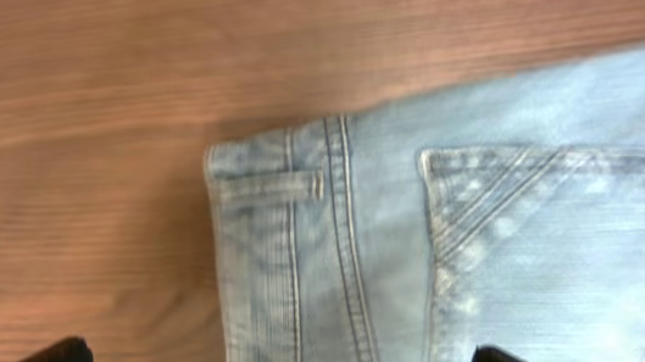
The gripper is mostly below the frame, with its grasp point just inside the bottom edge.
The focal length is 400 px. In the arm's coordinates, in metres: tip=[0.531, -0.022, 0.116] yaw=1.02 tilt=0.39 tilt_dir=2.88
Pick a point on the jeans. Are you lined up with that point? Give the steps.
Jeans: at (443, 223)
Spot straight below the gripper: (307, 265)
Error right in the image ≈ 0.071 m
Error up in the image ≈ 0.025 m
Image right, in the arm's axes = (cos(yaw), sin(yaw)) = (cos(1.02), sin(1.02)) = (0.523, 0.852)
Image up, in the arm's axes = (-sin(yaw), cos(yaw)) = (-0.852, 0.523)
Move = error right × image right + error up × image up = 0.071 × (0.523, 0.852) + 0.025 × (-0.852, 0.523) = (0.016, 0.074) m
Target = tip + move = (0.531, -0.022) + (0.016, 0.074) = (0.547, 0.052) m
Length of the move = √(0.016² + 0.074²) = 0.076 m
Lined up (within 0.02 m)? 0.076 ≥ 0.02, so no
